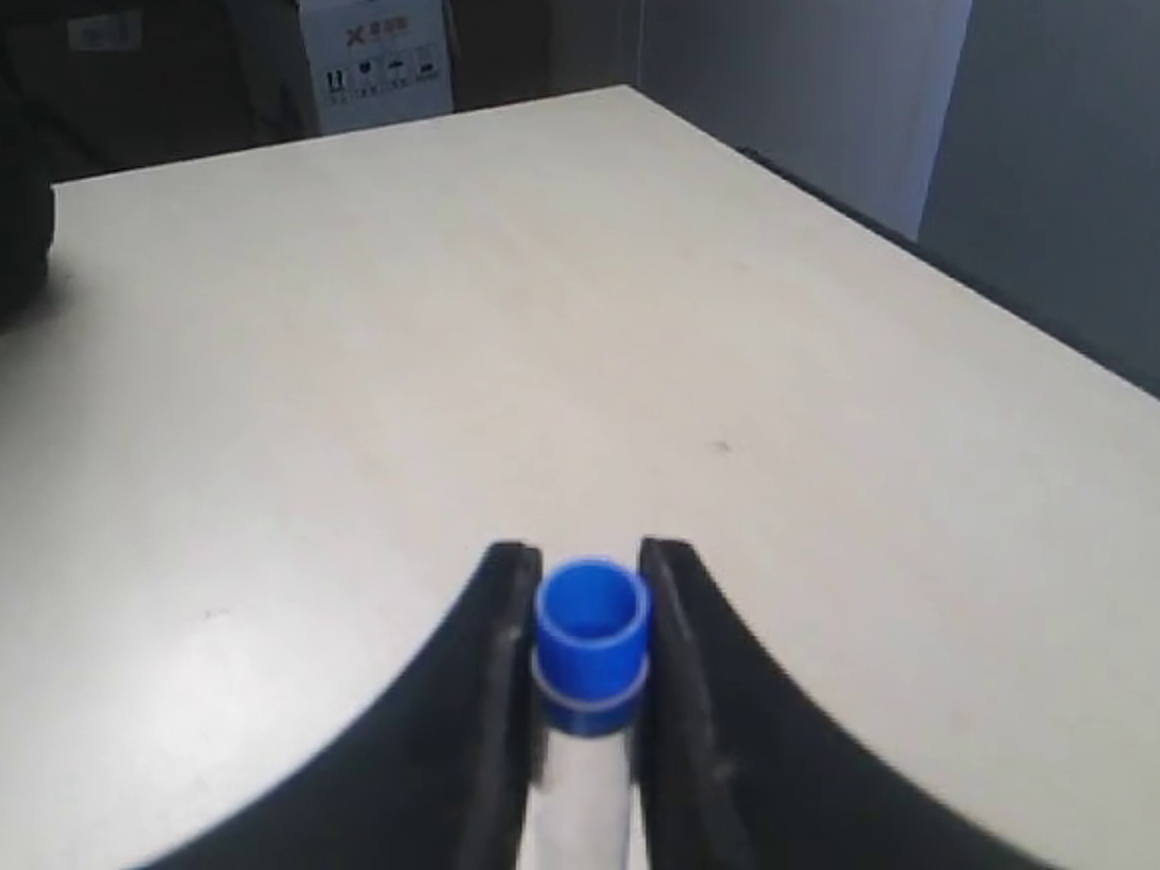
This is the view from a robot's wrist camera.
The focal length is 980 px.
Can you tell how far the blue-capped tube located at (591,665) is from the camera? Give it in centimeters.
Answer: 9.5cm
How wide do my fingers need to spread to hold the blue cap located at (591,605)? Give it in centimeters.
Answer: 1.1cm
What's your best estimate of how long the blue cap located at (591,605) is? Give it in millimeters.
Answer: 17mm
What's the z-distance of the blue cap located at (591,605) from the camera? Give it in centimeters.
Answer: 10.3cm
